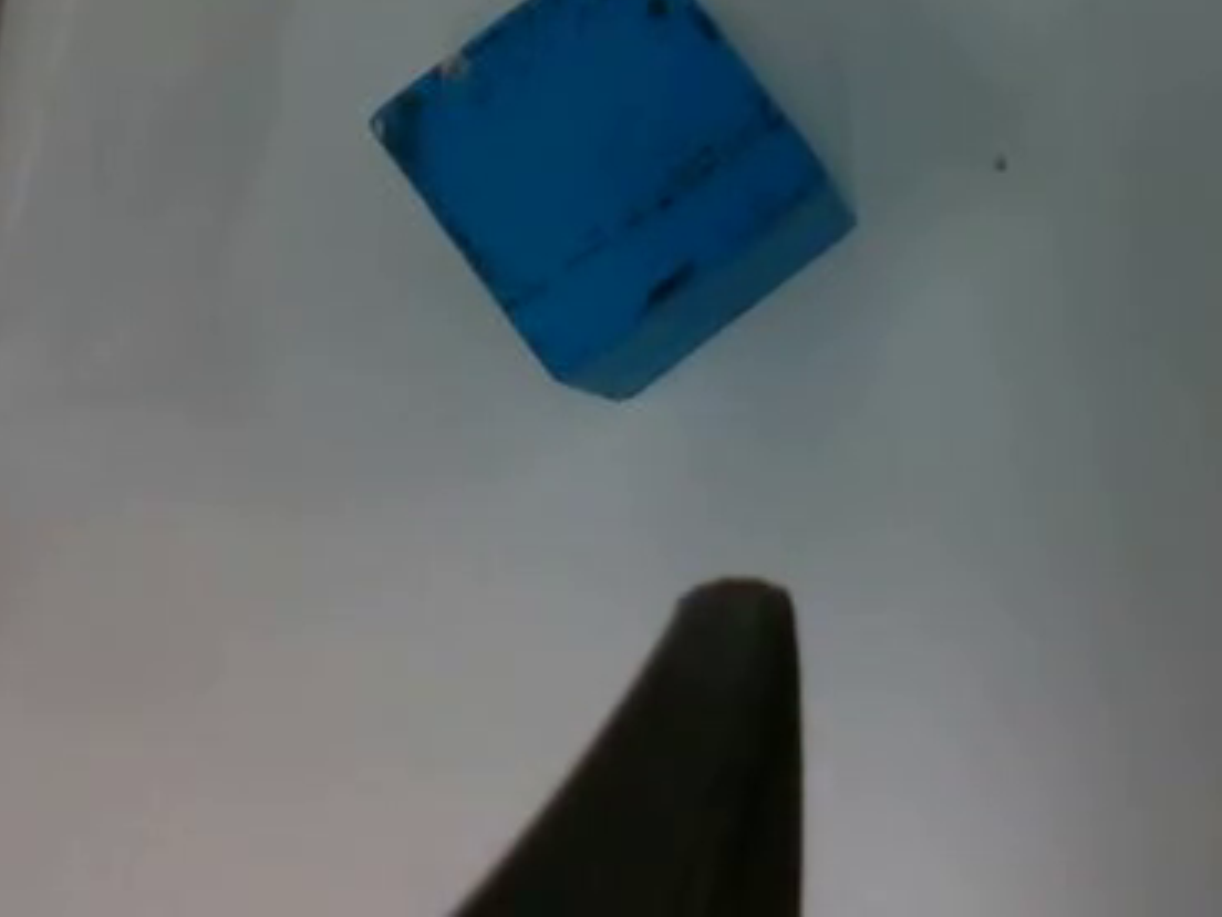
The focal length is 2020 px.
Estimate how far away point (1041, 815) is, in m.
0.315
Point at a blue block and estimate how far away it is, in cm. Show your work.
Position in the image: (602, 154)
Opposite edges: (500, 21), (725, 321)
Size in the image = sqrt((725 - 500)**2 + (321 - 21)**2) = 375 px
True size ~ 5.9 cm
Distance = focal length * true size / size in the image = 2020 * 5.9 / 375 = 31.8 cm
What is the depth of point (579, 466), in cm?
33.1
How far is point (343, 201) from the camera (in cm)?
34.3
